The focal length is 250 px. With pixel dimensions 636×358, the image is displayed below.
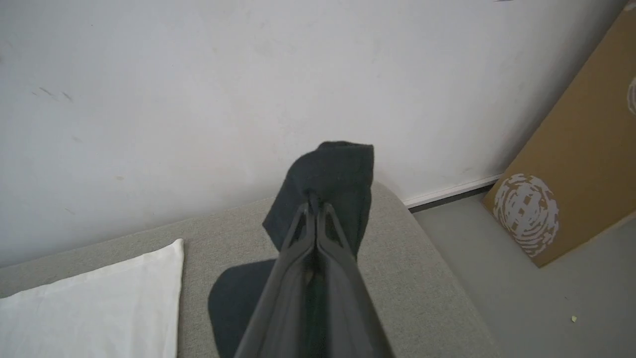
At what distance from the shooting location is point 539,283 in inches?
24.23

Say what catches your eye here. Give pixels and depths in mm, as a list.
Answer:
- brown box (586, 148): 484 mm

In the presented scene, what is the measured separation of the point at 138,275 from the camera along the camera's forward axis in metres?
0.324

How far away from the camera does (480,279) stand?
62.8 cm

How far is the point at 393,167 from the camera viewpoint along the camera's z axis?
60.5cm

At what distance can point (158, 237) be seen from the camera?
0.372m

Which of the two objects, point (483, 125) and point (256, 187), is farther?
point (483, 125)

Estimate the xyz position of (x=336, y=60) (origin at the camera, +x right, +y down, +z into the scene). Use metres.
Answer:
(0.031, -0.174, 0.367)

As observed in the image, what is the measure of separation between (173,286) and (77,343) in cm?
11.6

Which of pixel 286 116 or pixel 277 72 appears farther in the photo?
pixel 286 116

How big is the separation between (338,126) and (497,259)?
60.4 cm

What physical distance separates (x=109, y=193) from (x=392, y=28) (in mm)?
547

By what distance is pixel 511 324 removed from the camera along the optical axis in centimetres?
55.2

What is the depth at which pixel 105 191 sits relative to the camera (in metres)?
0.421

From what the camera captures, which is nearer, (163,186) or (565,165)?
(163,186)

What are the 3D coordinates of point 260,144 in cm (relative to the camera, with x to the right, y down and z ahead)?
(-10.0, -5.8, 44.2)

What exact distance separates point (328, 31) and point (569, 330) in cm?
84.0

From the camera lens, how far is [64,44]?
26.1cm
